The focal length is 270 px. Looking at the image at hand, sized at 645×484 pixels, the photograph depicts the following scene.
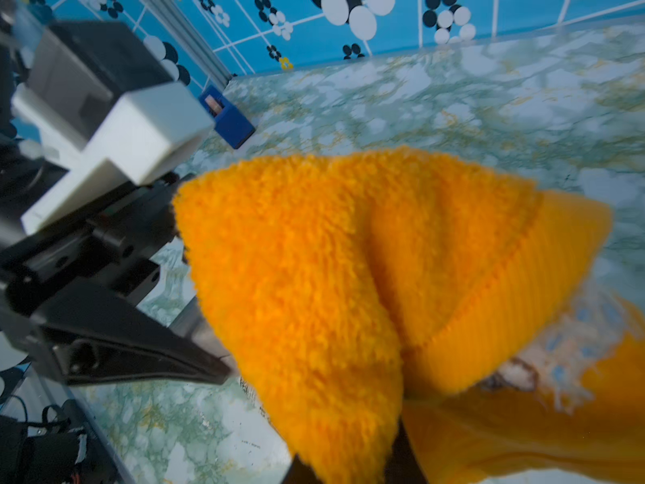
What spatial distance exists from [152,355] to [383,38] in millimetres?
579

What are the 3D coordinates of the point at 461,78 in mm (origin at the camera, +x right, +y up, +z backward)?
(204, 223, -377)

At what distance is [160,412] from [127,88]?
443mm

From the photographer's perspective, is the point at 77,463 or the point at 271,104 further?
the point at 271,104

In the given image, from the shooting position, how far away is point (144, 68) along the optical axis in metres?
0.099

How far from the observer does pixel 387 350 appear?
0.053m

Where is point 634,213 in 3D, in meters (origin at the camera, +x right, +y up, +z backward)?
(0.285, 0.024, -0.226)

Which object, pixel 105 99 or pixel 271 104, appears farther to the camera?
pixel 271 104

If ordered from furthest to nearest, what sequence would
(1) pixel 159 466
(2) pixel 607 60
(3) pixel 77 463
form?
(3) pixel 77 463 > (1) pixel 159 466 > (2) pixel 607 60

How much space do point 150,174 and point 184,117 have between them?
0.023 metres

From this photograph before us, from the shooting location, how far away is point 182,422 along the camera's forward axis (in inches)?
14.82

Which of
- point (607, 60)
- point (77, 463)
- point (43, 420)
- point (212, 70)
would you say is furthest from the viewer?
point (212, 70)

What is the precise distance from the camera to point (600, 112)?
10.67 inches

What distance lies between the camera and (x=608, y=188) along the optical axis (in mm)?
242

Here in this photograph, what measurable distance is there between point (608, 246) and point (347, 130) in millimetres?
354

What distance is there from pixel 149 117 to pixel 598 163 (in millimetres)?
376

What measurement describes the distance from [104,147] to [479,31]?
20.99 inches

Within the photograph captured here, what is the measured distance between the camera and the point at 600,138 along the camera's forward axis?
26.2 centimetres

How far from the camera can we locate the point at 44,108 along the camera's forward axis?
9.9cm

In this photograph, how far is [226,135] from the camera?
1.841 feet

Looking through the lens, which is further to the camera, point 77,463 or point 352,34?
point 352,34

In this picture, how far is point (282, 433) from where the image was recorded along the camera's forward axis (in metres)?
0.058

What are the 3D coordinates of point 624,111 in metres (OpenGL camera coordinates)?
(0.320, 0.129, -0.261)
